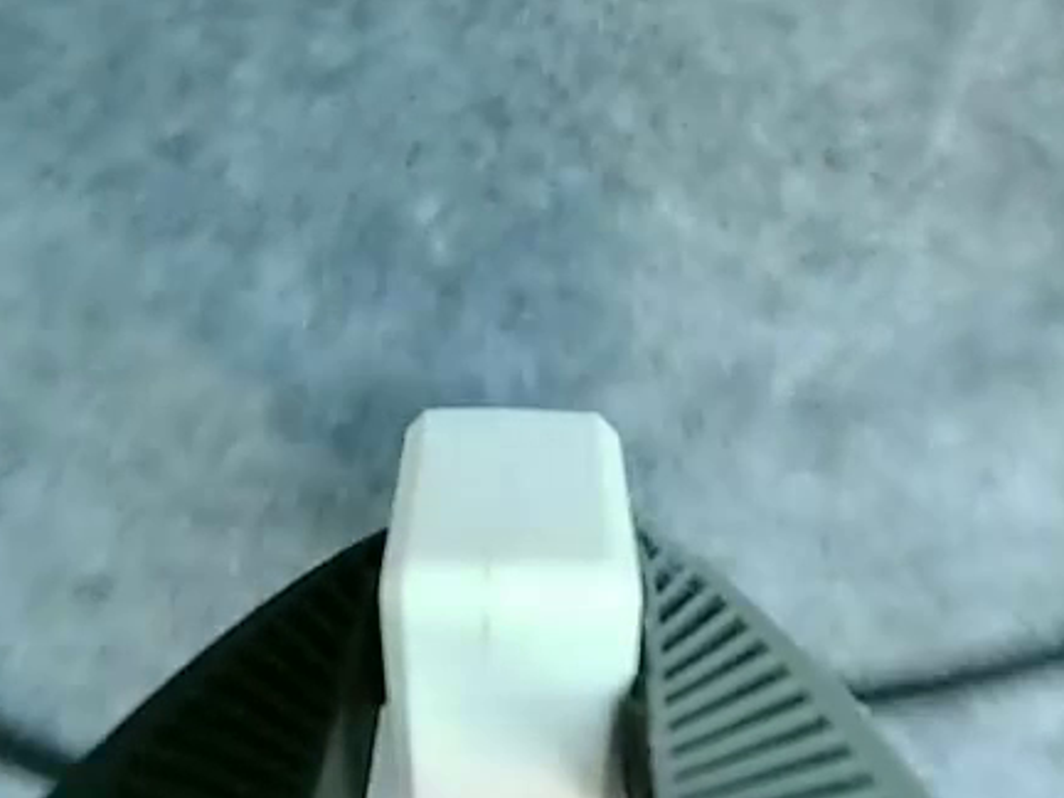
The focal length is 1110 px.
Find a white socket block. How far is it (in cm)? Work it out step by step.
Pixel: (508, 727)
Opposite edges: (385, 679), (629, 679)
Apparent span = 629 - 385 = 244 px
Physical span ≈ 2.4 cm
Distance from the camera = focal length · physical span / apparent span = 1110 · 2.4 / 244 = 10.9 cm
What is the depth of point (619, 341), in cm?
12.8
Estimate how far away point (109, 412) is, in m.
0.14
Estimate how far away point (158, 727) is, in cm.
9.6
